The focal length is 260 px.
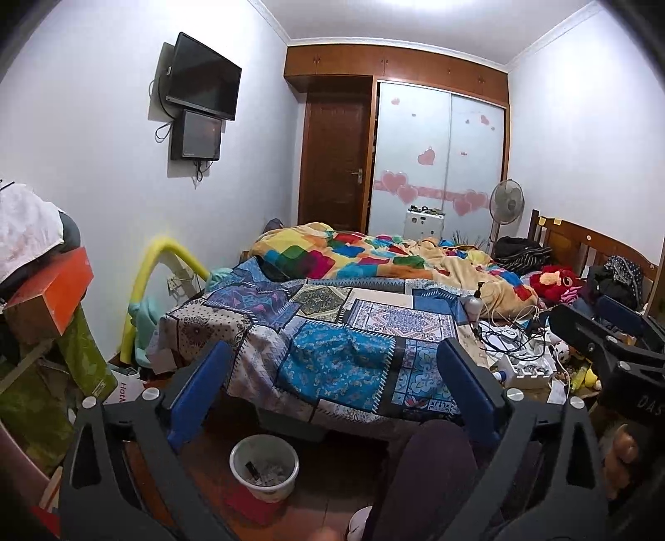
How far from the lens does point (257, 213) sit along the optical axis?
237.2 cm

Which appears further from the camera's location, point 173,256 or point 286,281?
point 173,256

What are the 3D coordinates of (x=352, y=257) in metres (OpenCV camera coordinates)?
(0.088, -0.050, 1.196)

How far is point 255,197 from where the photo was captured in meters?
2.29

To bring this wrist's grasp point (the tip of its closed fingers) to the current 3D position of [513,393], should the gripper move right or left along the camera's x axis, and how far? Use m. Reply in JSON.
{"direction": "right", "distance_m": 0.075}

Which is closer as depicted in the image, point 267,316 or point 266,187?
point 267,316

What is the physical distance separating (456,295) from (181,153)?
149.5 cm

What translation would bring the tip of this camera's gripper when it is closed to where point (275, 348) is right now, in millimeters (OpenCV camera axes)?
(-139, 158, 451)

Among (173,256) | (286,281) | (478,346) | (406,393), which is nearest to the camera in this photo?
(406,393)

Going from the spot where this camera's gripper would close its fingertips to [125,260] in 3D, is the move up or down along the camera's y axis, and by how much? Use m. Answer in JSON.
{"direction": "up", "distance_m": 0.072}

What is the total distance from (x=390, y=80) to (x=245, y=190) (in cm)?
186.6

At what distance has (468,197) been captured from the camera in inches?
93.64

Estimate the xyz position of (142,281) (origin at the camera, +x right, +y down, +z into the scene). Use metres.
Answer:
(-0.951, 0.067, 1.013)

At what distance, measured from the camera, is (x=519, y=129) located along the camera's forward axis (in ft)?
5.81

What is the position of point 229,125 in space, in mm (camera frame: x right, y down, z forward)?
(-775, -1061, 1569)

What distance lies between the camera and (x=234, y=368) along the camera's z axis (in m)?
0.55

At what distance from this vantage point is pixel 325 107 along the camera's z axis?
284.2cm

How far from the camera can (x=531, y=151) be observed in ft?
5.31

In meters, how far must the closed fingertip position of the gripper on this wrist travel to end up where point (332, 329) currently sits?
0.56

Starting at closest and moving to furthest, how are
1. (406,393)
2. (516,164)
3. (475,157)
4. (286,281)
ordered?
(406,393), (286,281), (516,164), (475,157)

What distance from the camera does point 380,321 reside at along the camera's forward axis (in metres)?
0.71

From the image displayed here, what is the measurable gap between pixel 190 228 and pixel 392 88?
231.8 cm

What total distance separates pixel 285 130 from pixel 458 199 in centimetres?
209.5

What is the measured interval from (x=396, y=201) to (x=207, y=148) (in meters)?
1.87

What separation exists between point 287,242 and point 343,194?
7.168 ft

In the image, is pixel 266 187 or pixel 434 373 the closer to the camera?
pixel 434 373

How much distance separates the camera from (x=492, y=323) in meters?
0.88
